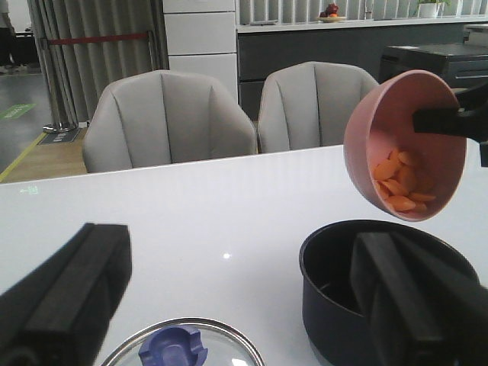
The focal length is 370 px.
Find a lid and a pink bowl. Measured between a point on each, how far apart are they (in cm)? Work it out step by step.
Lid: pixel (181, 341), depth ≈ 35.1 cm
Pink bowl: pixel (380, 126), depth ≈ 39.5 cm
Gap across the image ≈ 28.5 cm
Depth gap = 39.5 − 35.1 = 4.4 cm
Total distance = √(gap across the image² + depth gap²) = √(28.5² + 4.4²) = 28.8 cm
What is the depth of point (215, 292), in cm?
48.4
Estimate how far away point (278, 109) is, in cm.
118.9
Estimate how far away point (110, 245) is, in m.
0.109
